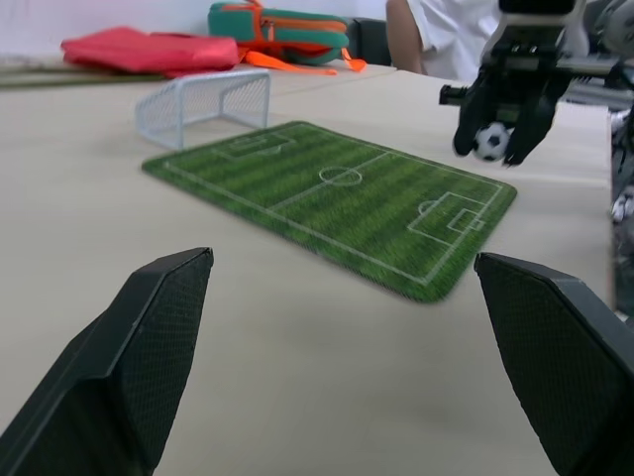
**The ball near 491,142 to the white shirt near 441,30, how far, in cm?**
Approximately 93.9 centimetres.

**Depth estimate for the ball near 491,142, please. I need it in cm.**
24.7 centimetres or so.

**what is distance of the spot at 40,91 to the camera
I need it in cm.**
It's about 43.2 centimetres away.

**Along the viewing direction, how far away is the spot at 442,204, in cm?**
The spot at 442,204 sits about 27.1 centimetres away.

